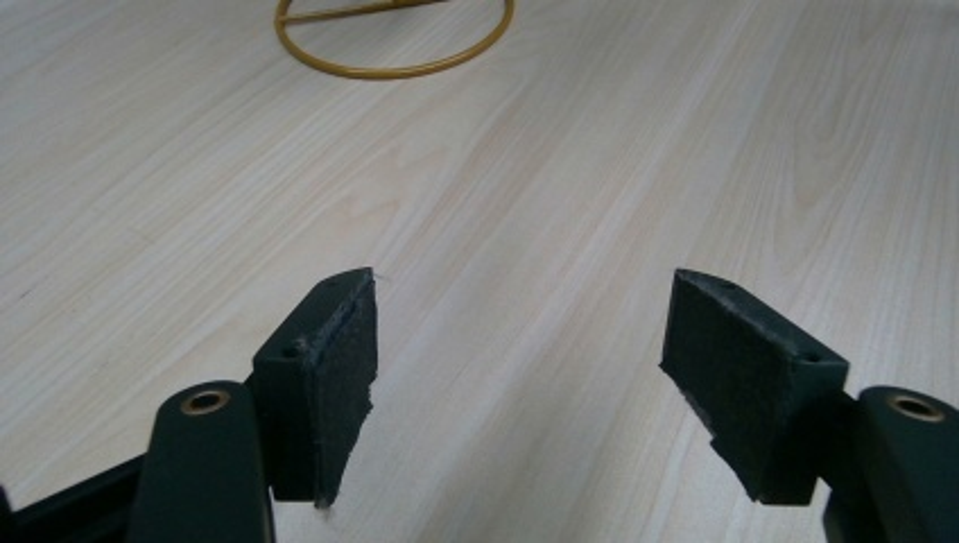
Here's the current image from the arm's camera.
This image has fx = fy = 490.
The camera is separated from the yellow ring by 11.5 inches.
